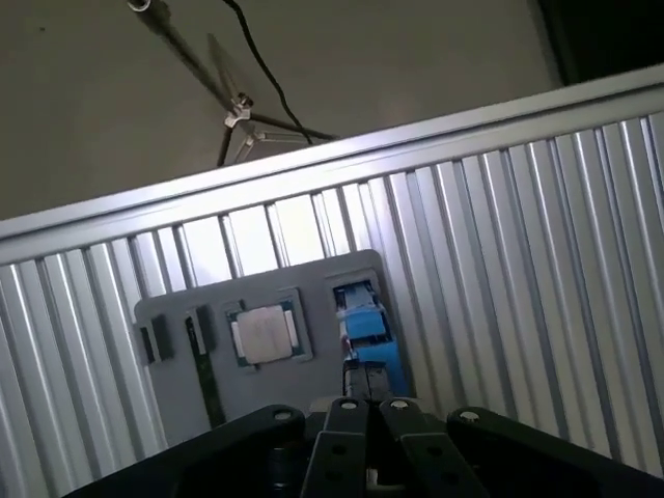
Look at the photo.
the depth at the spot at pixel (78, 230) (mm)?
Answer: 339 millimetres
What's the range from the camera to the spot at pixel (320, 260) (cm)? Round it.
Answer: 33 centimetres
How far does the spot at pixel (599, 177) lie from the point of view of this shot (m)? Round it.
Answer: 0.34 metres
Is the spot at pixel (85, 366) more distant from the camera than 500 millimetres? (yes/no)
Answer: No
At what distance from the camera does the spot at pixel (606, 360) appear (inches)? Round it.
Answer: 13 inches
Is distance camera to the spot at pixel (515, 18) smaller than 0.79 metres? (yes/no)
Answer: No
